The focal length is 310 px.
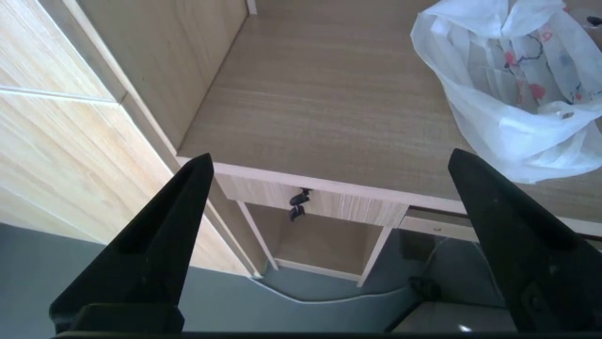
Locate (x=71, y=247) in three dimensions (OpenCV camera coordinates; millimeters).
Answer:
(-815, 254, 1089)

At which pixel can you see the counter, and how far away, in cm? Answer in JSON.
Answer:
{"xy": [328, 94], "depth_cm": 43.7}

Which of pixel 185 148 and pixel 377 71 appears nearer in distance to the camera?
pixel 185 148

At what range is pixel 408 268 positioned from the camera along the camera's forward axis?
37.55 inches

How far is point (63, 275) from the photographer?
1.04 m

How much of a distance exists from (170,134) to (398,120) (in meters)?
0.29

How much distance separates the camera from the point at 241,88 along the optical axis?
0.45 metres

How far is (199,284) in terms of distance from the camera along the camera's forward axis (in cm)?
96.6

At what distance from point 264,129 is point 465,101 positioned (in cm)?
24.2

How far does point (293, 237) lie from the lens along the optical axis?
0.90 metres

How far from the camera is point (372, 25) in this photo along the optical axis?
0.52 meters

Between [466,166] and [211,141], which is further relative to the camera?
[211,141]

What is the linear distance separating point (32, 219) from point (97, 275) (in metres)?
1.12

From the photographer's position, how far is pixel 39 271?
104.9 cm

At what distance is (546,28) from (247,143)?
0.46 meters

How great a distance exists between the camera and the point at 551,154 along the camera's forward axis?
0.31m

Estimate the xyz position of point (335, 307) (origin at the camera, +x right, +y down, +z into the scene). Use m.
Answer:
(0.104, 0.390, 0.909)
